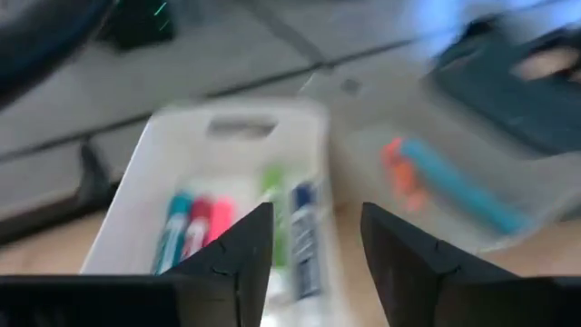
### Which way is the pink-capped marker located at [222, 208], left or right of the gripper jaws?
left

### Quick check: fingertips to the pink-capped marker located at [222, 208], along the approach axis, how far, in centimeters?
13.1

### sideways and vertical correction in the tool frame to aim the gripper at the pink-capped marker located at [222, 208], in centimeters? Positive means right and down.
(-7.1, 6.6)

